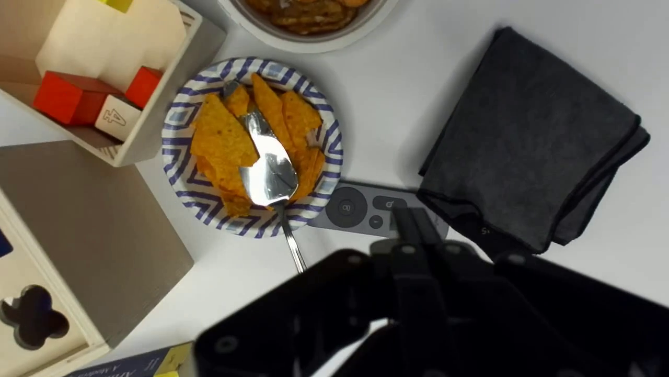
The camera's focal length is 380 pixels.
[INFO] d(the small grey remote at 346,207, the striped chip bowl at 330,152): 0.063 meters
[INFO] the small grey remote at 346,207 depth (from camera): 0.357 meters
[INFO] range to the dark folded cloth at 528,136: 0.335 meters
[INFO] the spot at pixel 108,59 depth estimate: 0.332 meters
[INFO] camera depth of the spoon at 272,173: 0.330 meters
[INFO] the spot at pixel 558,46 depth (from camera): 0.333 meters
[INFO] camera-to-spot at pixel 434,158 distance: 0.315 meters
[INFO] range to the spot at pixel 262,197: 0.334 meters
